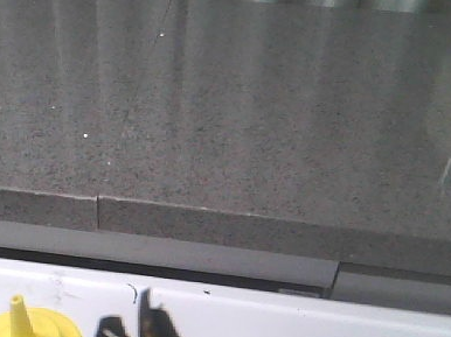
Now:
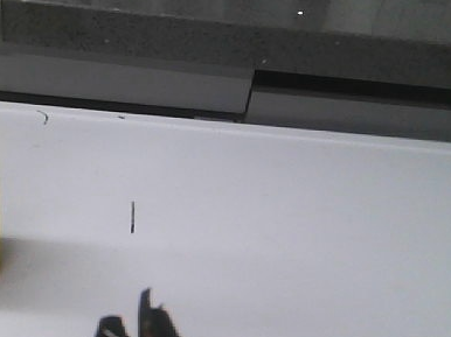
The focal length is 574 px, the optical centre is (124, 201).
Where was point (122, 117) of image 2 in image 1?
[207, 291]
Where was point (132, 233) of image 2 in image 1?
out of view
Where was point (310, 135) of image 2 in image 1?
[398, 321]
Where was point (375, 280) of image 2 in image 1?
out of view
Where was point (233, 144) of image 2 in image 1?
[316, 334]
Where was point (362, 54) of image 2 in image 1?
out of view
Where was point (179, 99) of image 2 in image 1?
[264, 276]
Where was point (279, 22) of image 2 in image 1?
[368, 219]
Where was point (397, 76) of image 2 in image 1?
out of view
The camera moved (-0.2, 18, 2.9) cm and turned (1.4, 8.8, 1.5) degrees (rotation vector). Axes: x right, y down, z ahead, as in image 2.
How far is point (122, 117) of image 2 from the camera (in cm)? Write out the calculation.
Same point in image 1: (207, 291)
Lens distortion: small
With the camera's turn undone = (207, 291) rotated by (-1.4, -8.8, -1.5) degrees = (121, 303)
Parallax in y = 303 - 117 = 186 px
Pixels from centre = 303 - 201 = 102 px
Depth = (focal length × move down - pixels from centre × move ahead) / parallax = (574 × 18 - 102 × 2.9) / 186 = (10332 - 295.8) / 186 = 10036.2 / 186 = 54.0 cm
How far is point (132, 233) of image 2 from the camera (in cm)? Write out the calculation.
Same point in image 1: out of view, so can't triangulate
Depth by eye ≈ 38.9 cm
